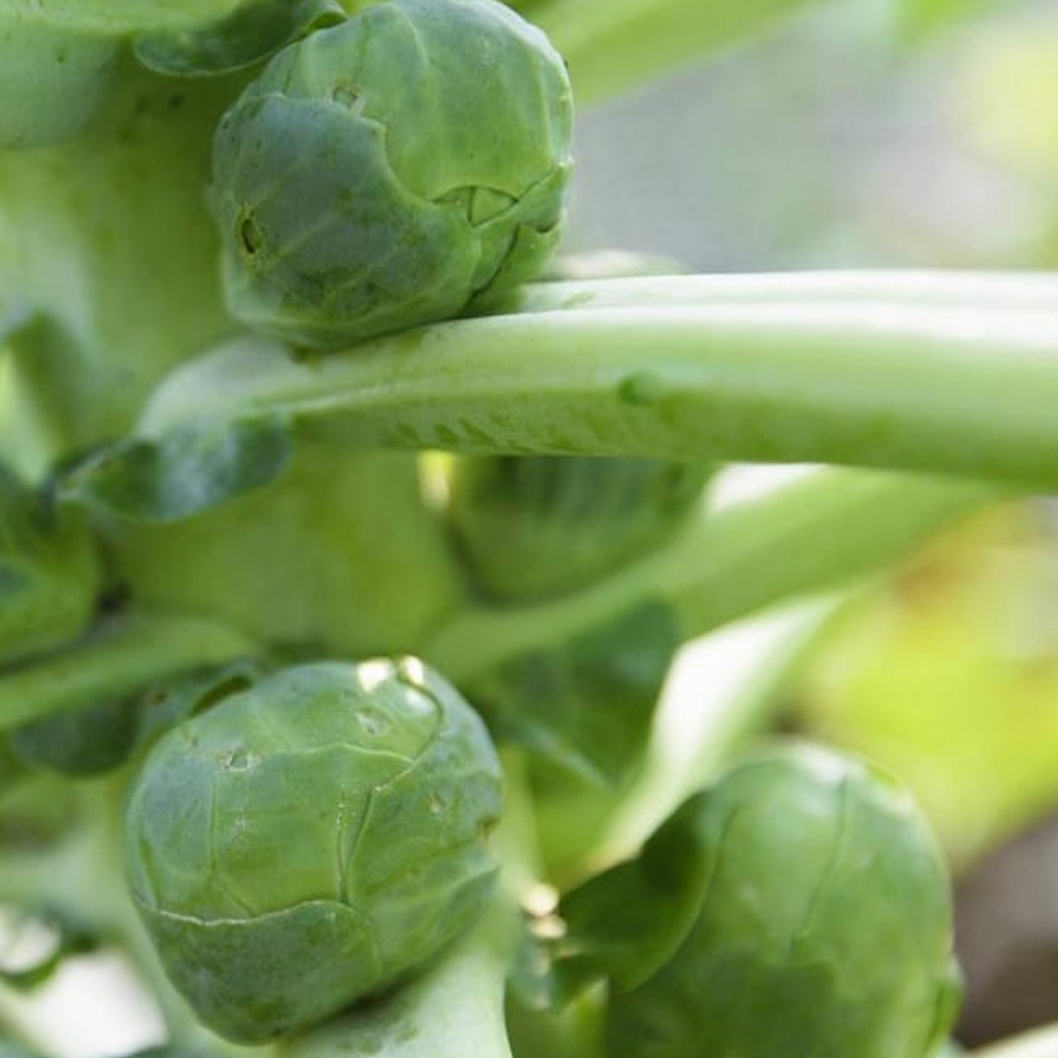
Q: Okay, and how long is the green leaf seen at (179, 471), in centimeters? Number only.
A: 1.7
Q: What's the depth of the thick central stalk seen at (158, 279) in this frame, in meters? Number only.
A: 0.271
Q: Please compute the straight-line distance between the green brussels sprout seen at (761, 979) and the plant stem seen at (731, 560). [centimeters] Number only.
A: 3.6
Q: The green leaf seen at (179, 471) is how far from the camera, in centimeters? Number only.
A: 26.1
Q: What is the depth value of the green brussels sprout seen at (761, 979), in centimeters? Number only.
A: 27.7
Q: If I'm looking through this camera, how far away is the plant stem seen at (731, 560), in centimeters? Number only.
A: 29.3
